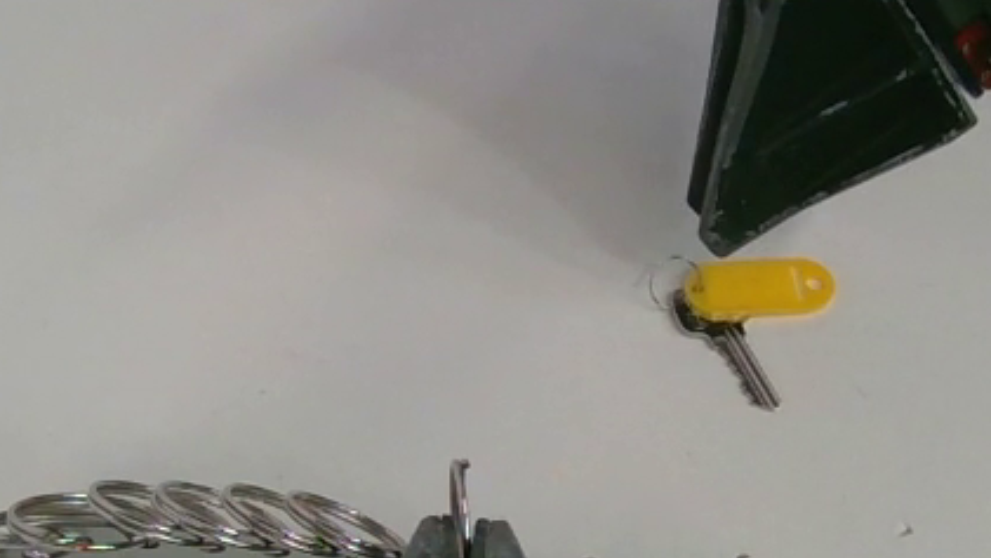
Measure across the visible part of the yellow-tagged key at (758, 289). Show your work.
True size ≈ 4.9 cm
Edge pixels: (683, 294), (834, 285)
Size in the image = sqrt((834 - 683)^2 + (294 - 285)^2) = 151 px
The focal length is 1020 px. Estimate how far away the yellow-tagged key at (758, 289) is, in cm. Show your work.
Distance = focal length * true size / size in the image = 1020 * 4.9 / 151 = 33.1 cm
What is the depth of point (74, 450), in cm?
32.6
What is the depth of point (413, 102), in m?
0.397
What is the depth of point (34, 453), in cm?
32.8
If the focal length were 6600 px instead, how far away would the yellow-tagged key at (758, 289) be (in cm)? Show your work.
Distance = focal length * true size / size in the image = 6600 * 4.9 / 151 = 214.2 cm
